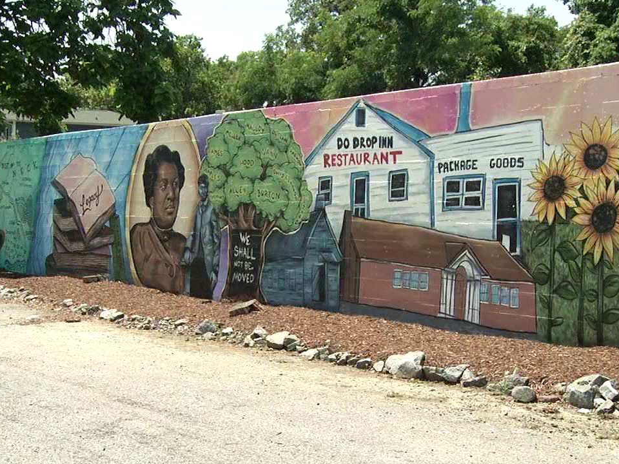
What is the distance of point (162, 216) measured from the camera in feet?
38.2

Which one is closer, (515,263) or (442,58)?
(515,263)

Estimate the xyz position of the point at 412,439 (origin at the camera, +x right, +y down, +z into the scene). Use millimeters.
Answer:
(706, 1429, 5027)

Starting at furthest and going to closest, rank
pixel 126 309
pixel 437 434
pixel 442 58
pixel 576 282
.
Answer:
pixel 442 58 > pixel 126 309 > pixel 576 282 > pixel 437 434

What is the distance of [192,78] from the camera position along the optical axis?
4072cm

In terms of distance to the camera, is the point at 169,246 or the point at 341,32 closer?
the point at 169,246

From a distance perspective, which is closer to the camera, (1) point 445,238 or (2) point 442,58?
(1) point 445,238

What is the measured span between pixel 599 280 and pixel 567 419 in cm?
189

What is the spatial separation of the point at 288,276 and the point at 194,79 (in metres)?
33.4

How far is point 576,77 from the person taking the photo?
7.01 meters

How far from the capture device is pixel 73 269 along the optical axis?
44.6 feet

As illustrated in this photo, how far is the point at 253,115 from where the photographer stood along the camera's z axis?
10.3m

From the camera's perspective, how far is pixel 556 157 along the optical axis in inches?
281

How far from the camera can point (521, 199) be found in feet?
24.3

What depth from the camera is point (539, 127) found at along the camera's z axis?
726cm

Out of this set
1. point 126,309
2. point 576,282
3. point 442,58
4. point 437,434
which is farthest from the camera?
point 442,58

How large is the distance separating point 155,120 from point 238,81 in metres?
17.6

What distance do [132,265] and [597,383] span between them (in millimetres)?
8365

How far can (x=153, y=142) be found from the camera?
11.9 meters

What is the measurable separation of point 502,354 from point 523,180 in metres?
1.80

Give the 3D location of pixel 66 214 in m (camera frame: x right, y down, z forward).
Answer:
(-4.63, -0.34, 13.82)

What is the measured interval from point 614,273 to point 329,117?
4.00m

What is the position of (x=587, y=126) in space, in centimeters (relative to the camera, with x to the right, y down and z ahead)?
(262, -99, 692)
